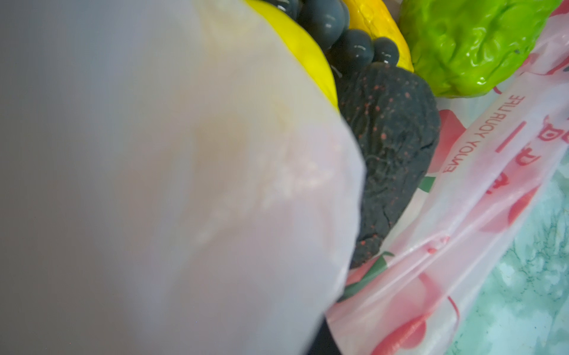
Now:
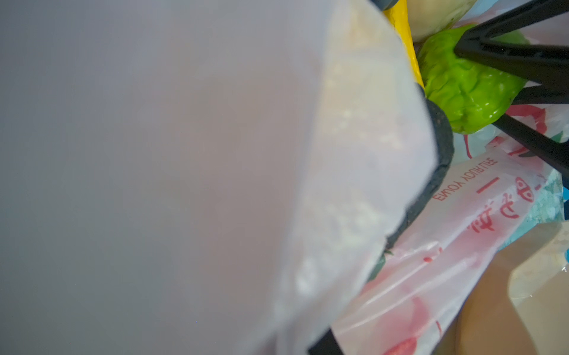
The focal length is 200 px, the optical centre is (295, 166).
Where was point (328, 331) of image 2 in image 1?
on the gripper
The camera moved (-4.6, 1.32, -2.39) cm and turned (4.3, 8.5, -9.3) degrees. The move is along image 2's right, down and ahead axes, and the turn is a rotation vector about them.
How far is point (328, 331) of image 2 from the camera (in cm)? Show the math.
In image 1: it moves with the camera, so can't triangulate
Estimated depth ≈ 7.1 cm
